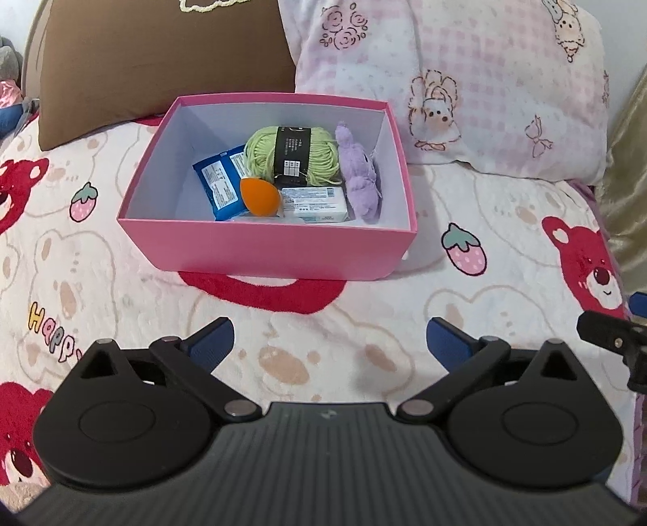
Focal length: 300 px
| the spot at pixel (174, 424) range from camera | 5.1 cm |
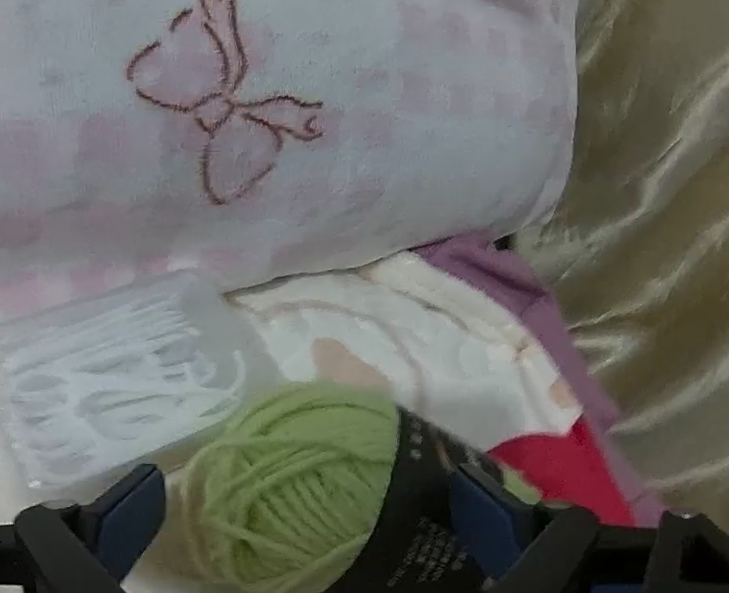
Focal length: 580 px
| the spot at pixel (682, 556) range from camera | 7.8 cm |
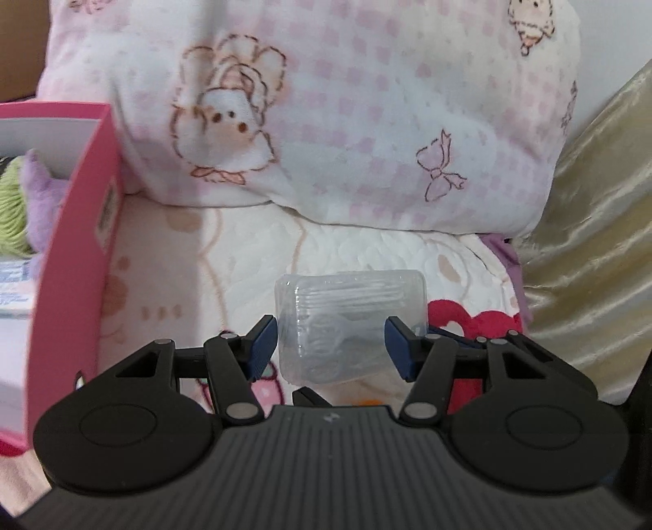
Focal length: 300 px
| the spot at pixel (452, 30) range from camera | 20.9 cm |
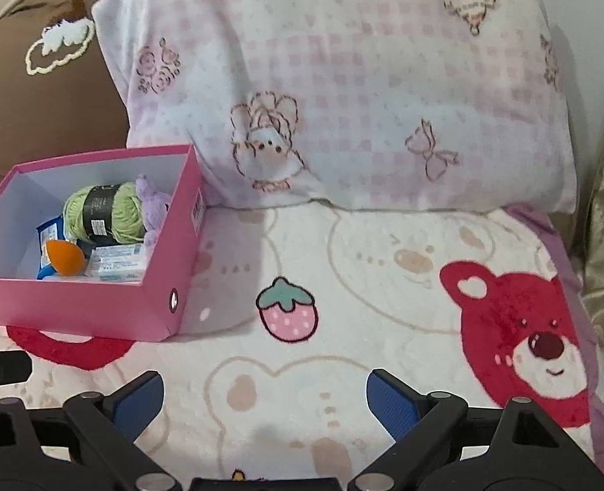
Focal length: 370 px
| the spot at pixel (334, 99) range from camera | 44.0 cm |
